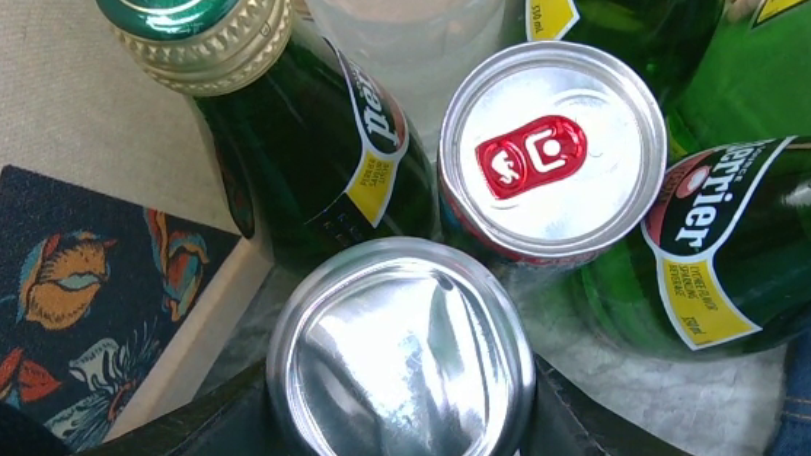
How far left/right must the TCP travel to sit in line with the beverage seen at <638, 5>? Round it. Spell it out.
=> Right six centimetres.
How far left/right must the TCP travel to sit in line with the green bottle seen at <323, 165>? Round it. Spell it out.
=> Left two centimetres.
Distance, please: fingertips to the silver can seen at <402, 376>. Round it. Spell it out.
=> Four centimetres.
